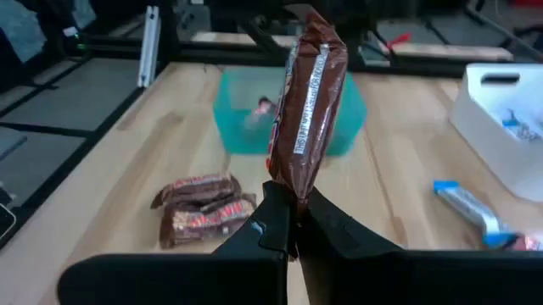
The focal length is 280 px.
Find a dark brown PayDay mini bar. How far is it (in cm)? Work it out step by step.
Position in the image: (304, 121)
Edge pixels: (279, 102), (335, 115)
Size in pixels = √((335 − 279)² + (115 − 102)²) = 57 px
Real size ≈ 2.0 cm
Distance = focal length × real size ÷ size in pixels = 280 × 2.0 ÷ 57 = 9.8 cm
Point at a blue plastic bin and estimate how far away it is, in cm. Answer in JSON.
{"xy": [248, 83], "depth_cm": 42.2}
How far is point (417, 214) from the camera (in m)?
0.295
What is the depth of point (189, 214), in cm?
26.4
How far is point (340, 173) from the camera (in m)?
0.341
